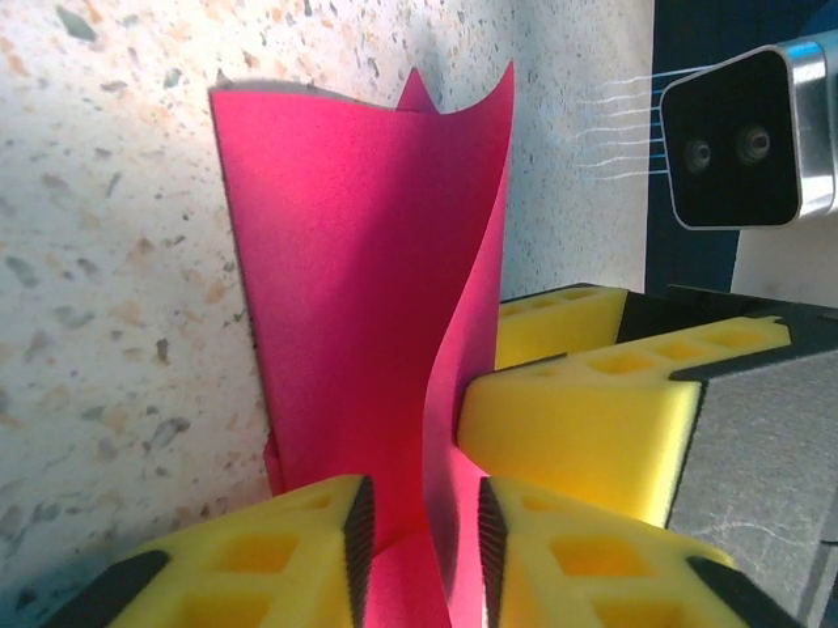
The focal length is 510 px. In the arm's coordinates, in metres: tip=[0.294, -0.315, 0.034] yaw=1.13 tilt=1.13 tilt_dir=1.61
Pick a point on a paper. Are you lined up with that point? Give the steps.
Paper: at (368, 208)
Going straight down, the gripper lands at: (335, 479)
Offset right in the image ~ 0.010 m
Offset up in the image ~ 0.056 m
Image right, in the arm's axes = (cos(yaw), sin(yaw)) = (cos(1.13), sin(1.13)) = (0.427, 0.904)
Image up, in the arm's axes = (-sin(yaw), cos(yaw)) = (-0.904, 0.427)
Move = offset right * image right + offset up * image up = 0.010 * (0.427, 0.904) + 0.056 * (-0.904, 0.427) = (-0.046, 0.033) m
Goal = tip + move = (0.294, -0.315) + (-0.046, 0.033) = (0.248, -0.282) m
Length of the move = sqrt((-0.046)**2 + 0.033**2) = 0.057 m
Lined up (within 0.02 m)? 0.057 >= 0.02, so no
